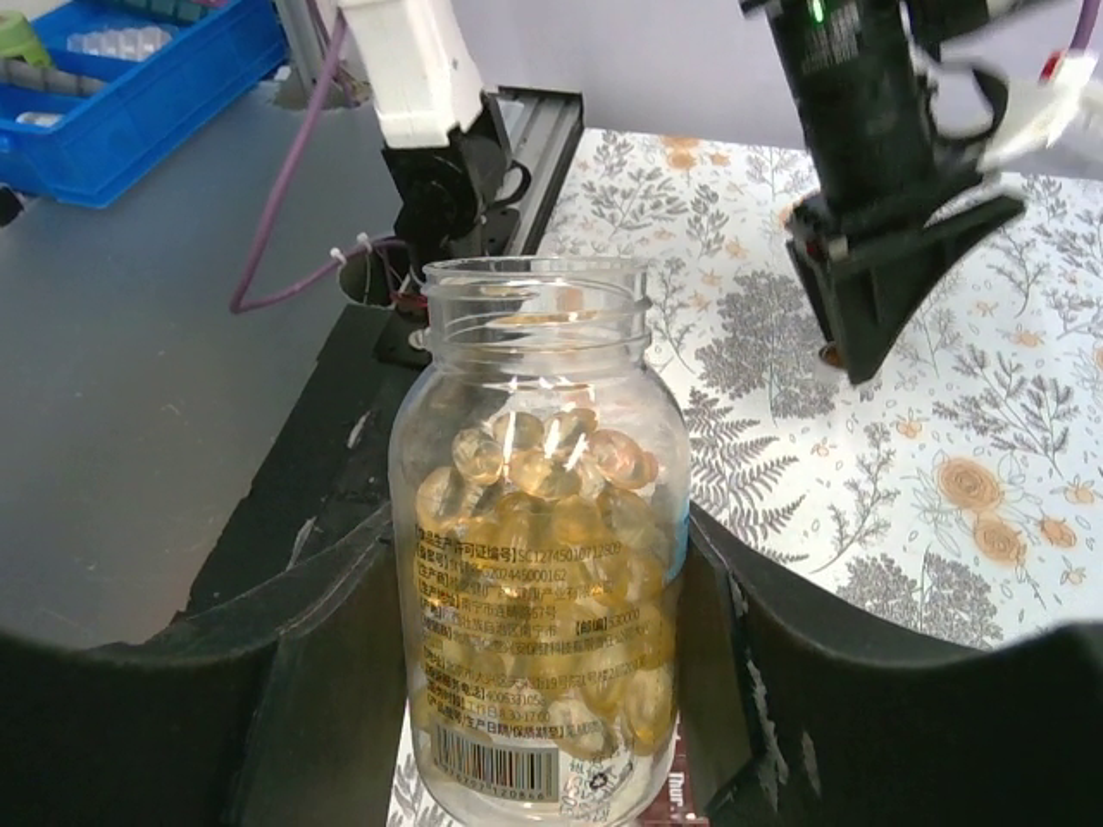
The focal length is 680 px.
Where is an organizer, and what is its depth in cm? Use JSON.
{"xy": [116, 133], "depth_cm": 64.2}
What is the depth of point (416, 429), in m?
0.10
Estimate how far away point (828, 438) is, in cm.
46.4
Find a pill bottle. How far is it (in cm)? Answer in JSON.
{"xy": [542, 440], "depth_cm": 9.5}
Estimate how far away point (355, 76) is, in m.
0.75
